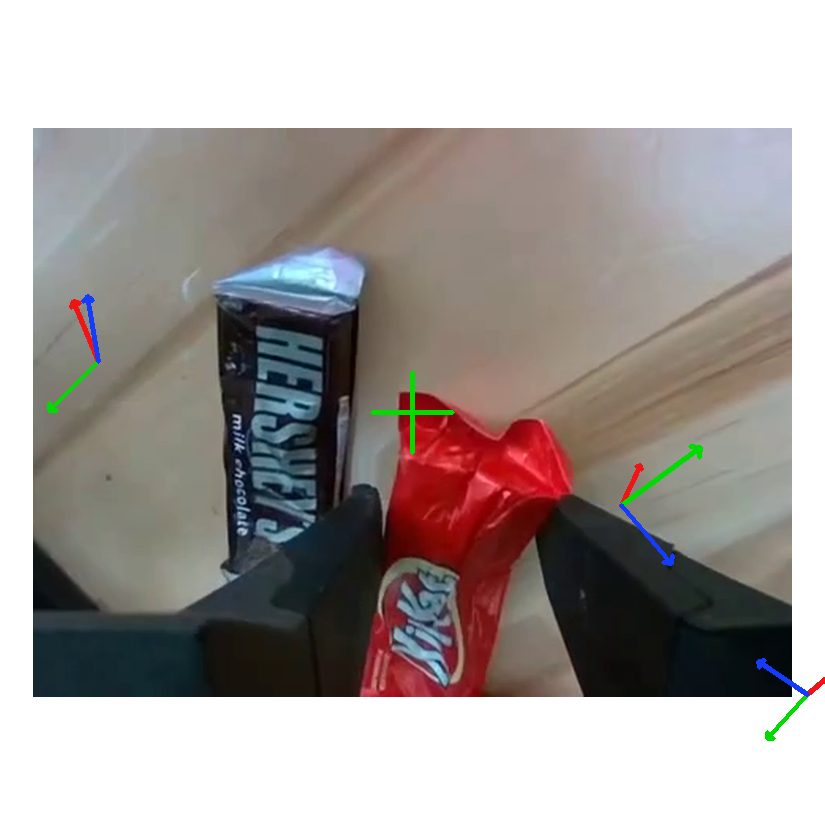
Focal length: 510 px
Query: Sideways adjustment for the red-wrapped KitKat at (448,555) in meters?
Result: 0.004 m to the left
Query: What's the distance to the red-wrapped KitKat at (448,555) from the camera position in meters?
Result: 0.095 m
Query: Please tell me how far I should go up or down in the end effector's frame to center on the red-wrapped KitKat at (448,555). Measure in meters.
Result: 0.001 m down
